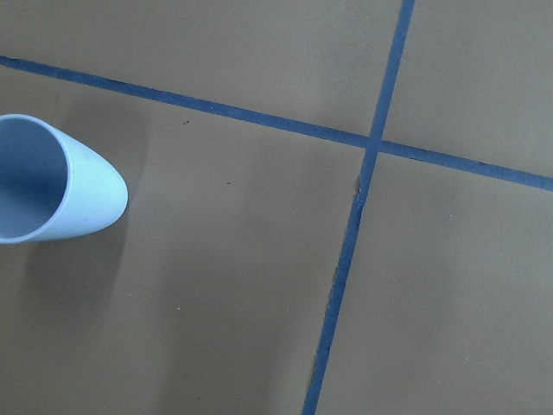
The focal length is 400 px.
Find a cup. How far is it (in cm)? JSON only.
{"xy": [54, 169], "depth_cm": 31.7}
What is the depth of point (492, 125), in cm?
32.5
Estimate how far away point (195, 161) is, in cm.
34.0
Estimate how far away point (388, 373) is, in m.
0.314
